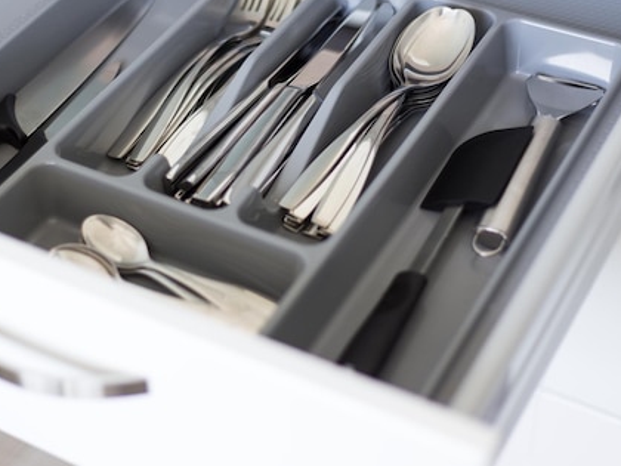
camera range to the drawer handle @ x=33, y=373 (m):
1.17
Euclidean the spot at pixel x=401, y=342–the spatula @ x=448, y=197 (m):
0.13
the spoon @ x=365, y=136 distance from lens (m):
1.34
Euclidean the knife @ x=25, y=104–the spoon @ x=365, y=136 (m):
0.25
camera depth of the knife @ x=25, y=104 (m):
1.39
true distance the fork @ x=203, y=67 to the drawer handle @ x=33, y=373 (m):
0.34
